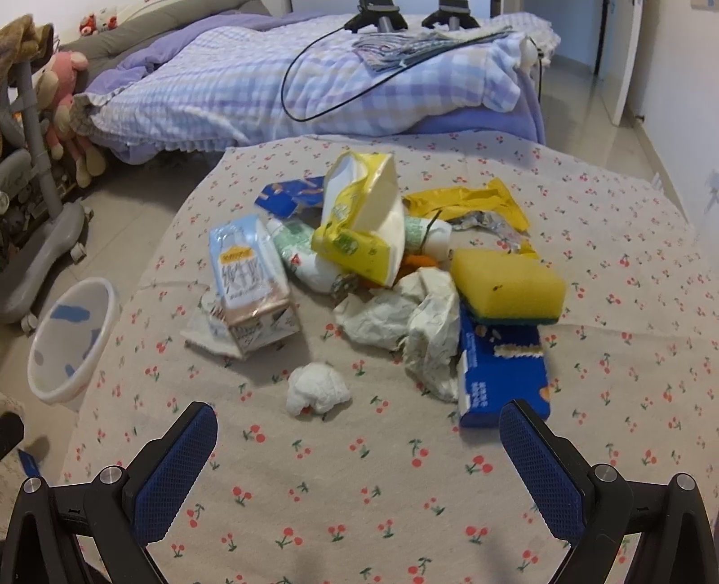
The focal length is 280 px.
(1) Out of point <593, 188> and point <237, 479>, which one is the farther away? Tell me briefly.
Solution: For point <593, 188> versus point <237, 479>, the deeper object is point <593, 188>.
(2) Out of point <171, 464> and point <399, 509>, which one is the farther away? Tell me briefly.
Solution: For point <171, 464> versus point <399, 509>, the deeper object is point <399, 509>.
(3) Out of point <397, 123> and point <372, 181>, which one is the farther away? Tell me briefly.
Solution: For point <397, 123> versus point <372, 181>, the deeper object is point <397, 123>.
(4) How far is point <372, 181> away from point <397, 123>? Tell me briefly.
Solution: The real-world distance between point <372, 181> and point <397, 123> is approximately 25.8 centimetres.
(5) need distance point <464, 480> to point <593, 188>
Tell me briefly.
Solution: The distance separating point <464, 480> and point <593, 188> is roughly 42.2 centimetres.
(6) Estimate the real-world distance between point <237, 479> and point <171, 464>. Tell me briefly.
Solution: The estimated distance from point <171, 464> to point <237, 479> is 13.1 centimetres.
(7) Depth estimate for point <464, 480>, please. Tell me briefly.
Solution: The camera is separated from point <464, 480> by 16.5 centimetres.
